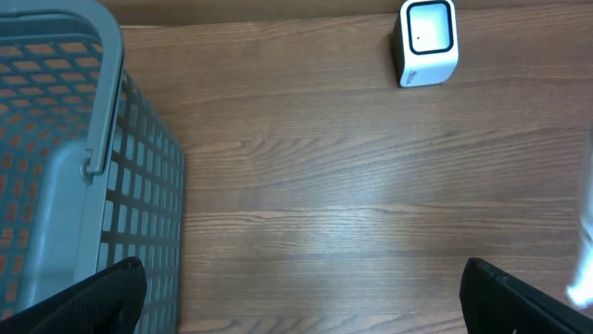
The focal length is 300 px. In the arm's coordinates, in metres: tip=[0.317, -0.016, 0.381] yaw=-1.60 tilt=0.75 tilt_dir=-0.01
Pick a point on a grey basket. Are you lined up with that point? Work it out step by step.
Grey basket: pixel (94, 165)
Spot straight below the gripper: (301, 262)
Offset right in the image ~ -0.156 m
Offset up in the image ~ 0.069 m
Image right, in the arm's axes = (cos(yaw), sin(yaw)) = (cos(-1.60), sin(-1.60)) = (-0.029, -1.000)
Image up, in the arm's axes = (-sin(yaw), cos(yaw)) = (1.000, -0.029)
Move = offset right * image right + offset up * image up = -0.156 * (-0.029, -1.000) + 0.069 * (1.000, -0.029) = (0.074, 0.154) m
Goal = tip + move = (0.317, -0.016) + (0.074, 0.154) = (0.391, 0.138) m
Length of the move = sqrt(0.074**2 + 0.154**2) = 0.171 m
Lined up (within 0.02 m)? 0.171 >= 0.02, so no
